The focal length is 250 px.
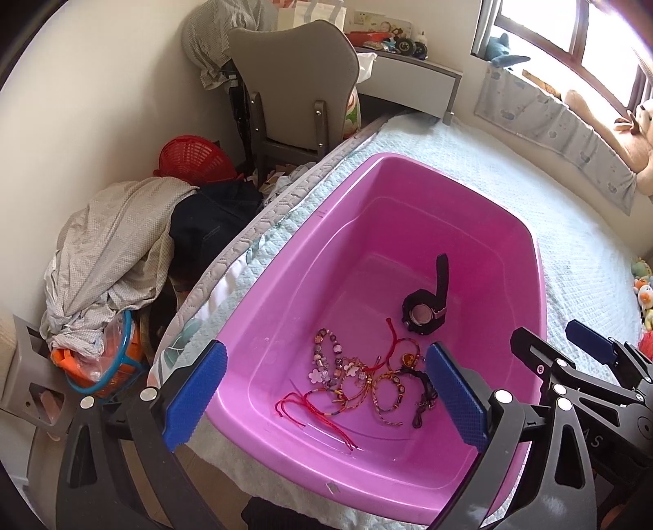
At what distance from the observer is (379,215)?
0.36 m

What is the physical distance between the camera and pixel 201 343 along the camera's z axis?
309 millimetres

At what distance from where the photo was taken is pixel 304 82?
58.4 cm

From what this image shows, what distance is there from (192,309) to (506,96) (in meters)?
1.48

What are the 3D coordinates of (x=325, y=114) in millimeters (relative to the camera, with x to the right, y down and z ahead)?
(-6, -490, 661)

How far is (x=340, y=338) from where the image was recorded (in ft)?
1.13

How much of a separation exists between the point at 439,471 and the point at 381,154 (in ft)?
1.28

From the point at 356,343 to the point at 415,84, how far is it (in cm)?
89.0

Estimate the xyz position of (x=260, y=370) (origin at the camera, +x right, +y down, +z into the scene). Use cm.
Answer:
(-6.1, 8.9, 21.1)

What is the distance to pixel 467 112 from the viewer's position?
93.8 cm

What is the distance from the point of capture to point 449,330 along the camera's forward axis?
14.33 inches

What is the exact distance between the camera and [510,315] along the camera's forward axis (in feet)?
0.77

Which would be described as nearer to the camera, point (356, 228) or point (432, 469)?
point (432, 469)

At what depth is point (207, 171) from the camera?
77.5 cm

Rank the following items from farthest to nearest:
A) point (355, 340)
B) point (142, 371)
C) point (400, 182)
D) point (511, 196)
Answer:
point (511, 196) → point (142, 371) → point (355, 340) → point (400, 182)

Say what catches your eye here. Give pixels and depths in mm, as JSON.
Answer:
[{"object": "pink plastic tub", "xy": [523, 231], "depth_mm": 257}, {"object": "black wristwatch", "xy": [423, 314], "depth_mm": 339}, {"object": "red basket", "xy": [192, 156], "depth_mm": 740}, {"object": "grey chair", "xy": [294, 89], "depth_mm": 620}]

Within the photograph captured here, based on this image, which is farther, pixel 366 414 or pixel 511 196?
pixel 511 196

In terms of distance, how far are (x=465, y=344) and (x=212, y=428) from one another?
370 mm
